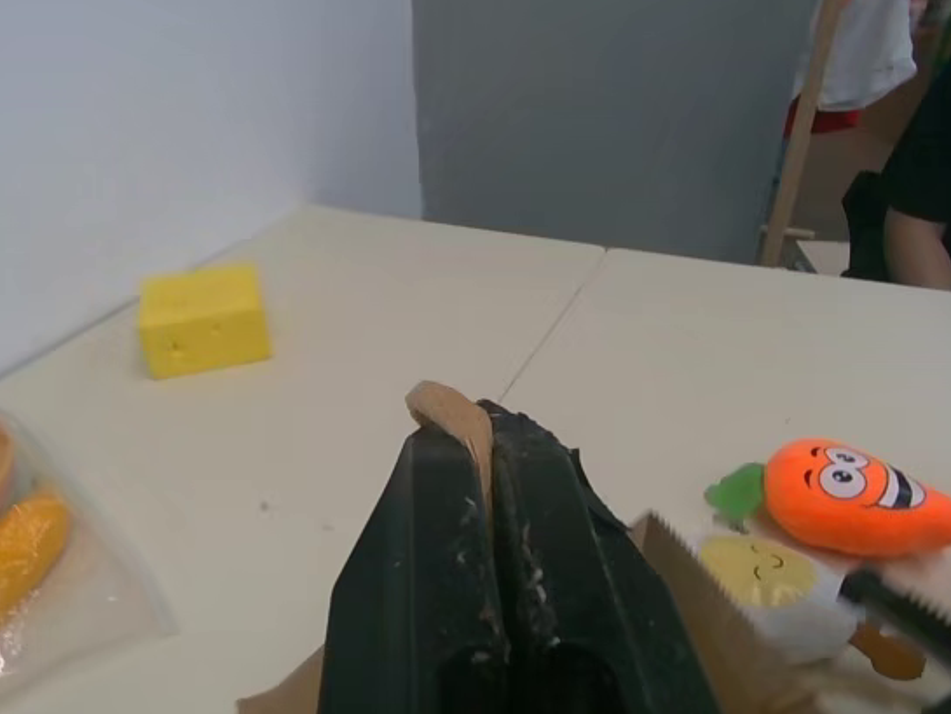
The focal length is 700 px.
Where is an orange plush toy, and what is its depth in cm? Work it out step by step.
Pixel: (840, 500)
Edges: (827, 548), (858, 452)
Apparent size = √((858 − 827)² + (548 − 452)²) = 101 px
Actual size ≈ 5.2 cm
Depth = focal length × actual size ÷ apparent size = 700 × 5.2 ÷ 101 = 36.0 cm
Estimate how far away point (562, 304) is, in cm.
59.8
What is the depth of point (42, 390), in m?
0.53
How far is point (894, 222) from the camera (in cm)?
100.8
